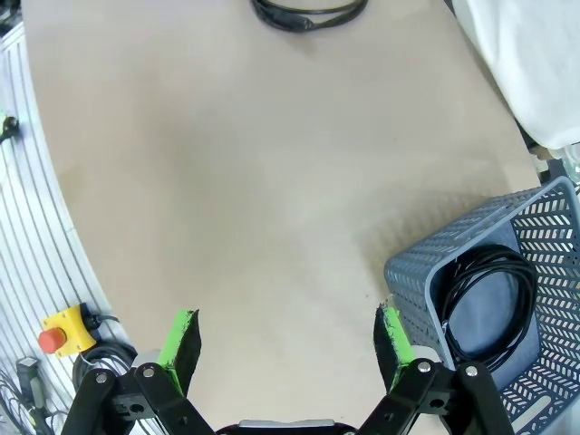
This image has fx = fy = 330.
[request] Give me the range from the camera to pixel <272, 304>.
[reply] Approximately 35.9 cm.
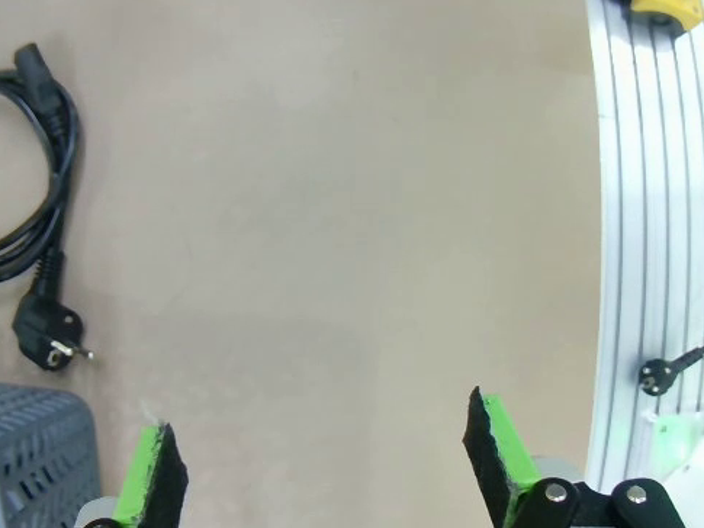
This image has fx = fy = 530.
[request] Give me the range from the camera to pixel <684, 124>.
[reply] Approximately 47.0 cm.
